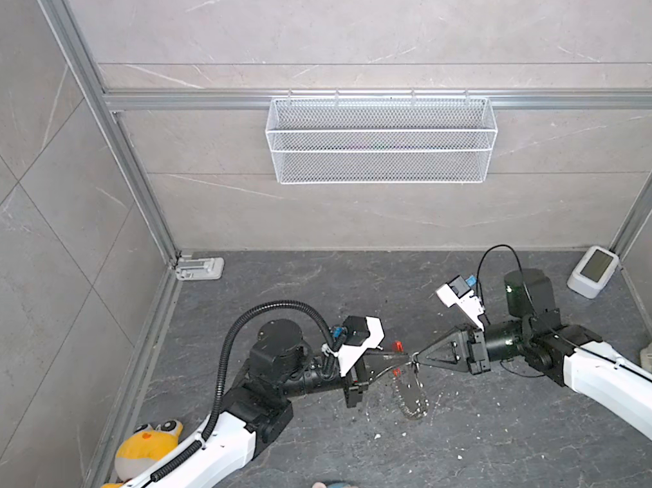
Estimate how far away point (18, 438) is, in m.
0.740
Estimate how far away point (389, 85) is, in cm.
92.9
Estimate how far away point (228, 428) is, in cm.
55.8
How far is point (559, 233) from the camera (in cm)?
122.6
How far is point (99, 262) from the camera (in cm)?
96.3
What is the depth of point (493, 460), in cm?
88.4
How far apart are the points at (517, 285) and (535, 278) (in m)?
0.029
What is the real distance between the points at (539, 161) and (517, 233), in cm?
20.5
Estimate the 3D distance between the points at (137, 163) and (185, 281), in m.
0.293
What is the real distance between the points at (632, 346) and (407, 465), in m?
0.581
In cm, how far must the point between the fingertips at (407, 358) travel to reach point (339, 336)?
15.4
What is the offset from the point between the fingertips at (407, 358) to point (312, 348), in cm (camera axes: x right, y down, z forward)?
-13.0, -2.6, -8.7
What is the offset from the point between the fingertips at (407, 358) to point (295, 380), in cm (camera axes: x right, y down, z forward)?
-15.5, 1.9, -7.2
